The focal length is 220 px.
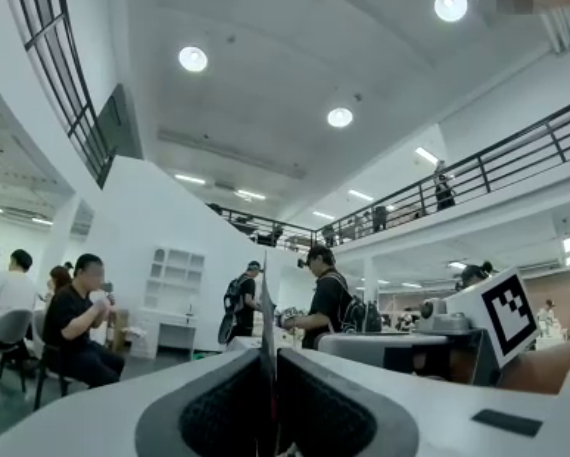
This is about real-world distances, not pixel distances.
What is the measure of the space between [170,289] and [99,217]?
2237 mm

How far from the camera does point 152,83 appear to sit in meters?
5.00

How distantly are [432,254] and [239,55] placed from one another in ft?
22.18

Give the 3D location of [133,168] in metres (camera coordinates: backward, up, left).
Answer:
(-4.493, 1.451, 3.524)

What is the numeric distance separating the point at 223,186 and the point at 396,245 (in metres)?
7.96

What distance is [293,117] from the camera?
652.1 centimetres

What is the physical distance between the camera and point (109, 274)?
11.905 ft

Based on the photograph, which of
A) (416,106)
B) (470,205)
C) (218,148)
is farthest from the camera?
(218,148)

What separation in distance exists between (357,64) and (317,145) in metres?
3.05

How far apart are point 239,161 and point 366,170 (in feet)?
15.99

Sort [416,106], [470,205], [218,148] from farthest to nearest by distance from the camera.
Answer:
[218,148], [416,106], [470,205]

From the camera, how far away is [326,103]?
233.83 inches

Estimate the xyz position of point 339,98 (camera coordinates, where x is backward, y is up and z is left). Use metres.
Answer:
(-5.705, 3.629, -1.539)

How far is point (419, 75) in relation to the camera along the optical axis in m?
4.60

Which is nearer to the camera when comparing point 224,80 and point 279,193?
point 224,80

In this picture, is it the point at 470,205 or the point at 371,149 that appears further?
the point at 371,149

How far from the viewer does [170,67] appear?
189.04 inches

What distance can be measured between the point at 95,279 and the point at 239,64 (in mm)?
5855

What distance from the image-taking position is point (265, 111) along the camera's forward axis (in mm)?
6383

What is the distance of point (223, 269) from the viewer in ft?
15.69

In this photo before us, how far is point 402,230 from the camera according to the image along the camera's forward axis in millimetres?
4781

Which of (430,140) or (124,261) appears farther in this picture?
(430,140)

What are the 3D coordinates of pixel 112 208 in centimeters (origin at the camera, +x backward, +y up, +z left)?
(-403.8, 48.0, 371.0)
